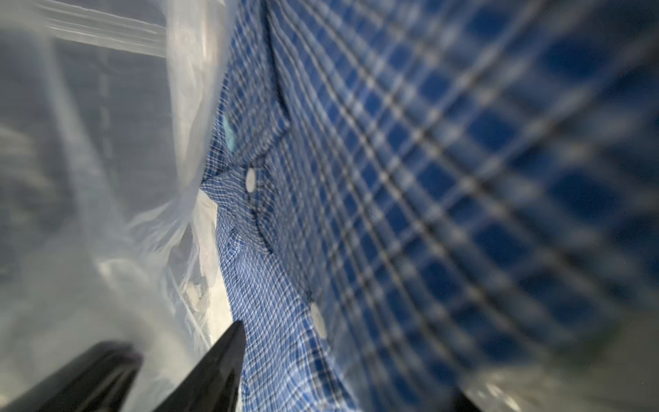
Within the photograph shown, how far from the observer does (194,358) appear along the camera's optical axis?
252 mm

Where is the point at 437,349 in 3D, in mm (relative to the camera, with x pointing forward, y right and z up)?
(67, 34, -40)

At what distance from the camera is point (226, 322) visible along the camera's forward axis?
0.252 metres

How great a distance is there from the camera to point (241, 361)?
3.68 inches

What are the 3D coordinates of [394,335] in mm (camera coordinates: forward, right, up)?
(77, 24, -41)

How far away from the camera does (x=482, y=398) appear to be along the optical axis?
62mm

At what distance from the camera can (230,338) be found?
0.265 ft

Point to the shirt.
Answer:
(392,178)

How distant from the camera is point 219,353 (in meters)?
0.074

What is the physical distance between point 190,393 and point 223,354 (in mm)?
14

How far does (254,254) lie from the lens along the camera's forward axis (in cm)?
14.6

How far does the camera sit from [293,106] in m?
0.085
